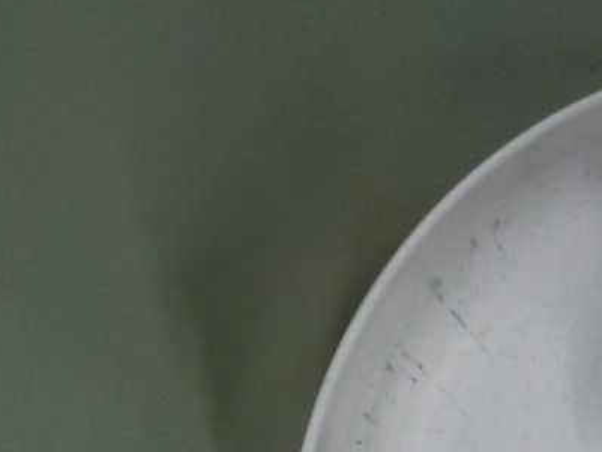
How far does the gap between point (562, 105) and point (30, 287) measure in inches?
5.76

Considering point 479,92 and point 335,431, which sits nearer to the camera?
point 335,431

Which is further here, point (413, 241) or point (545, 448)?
point (545, 448)

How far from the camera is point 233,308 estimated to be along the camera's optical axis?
0.588ft

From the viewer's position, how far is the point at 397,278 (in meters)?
0.158

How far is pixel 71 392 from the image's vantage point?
173 millimetres

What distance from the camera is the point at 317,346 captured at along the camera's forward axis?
0.183 metres

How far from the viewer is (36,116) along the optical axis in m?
0.169

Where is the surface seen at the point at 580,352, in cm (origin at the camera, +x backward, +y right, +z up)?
(-18.7, 7.6, -3.4)

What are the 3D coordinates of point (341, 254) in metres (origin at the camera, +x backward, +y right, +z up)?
(-0.183, 0.011, -0.008)

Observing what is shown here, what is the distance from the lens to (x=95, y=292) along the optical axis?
0.173 m

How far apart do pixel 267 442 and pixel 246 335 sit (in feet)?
0.097

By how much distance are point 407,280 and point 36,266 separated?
9.0 cm

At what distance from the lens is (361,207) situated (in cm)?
18.4

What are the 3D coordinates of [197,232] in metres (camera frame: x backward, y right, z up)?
(-0.177, -0.026, -0.002)

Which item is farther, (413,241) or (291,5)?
(291,5)

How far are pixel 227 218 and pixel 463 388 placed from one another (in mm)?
76

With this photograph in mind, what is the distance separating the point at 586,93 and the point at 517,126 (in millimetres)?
22

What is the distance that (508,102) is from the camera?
0.621 feet

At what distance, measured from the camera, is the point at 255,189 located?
17.9cm

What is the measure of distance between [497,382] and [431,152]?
0.208 ft
